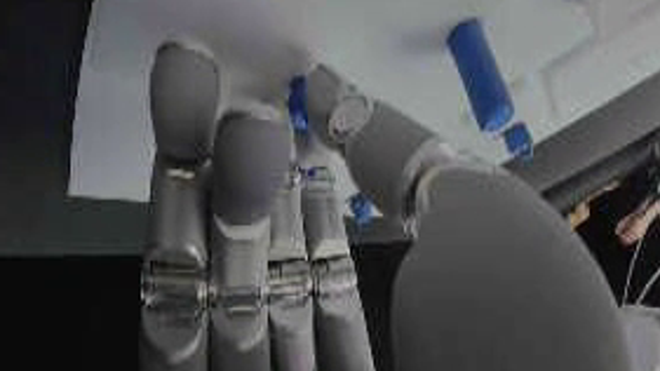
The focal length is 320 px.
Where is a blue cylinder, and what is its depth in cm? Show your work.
Pixel: (489, 102)
Endpoints: (461, 25), (500, 127)
Span in the image = √((500 - 461)² + (127 - 25)²) = 109 px
True span ≈ 4.1 cm
Distance = focal length · true span / span in the image = 320 · 4.1 / 109 = 12.0 cm
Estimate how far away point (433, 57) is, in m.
0.15
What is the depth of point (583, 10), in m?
0.15
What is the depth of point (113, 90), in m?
0.10
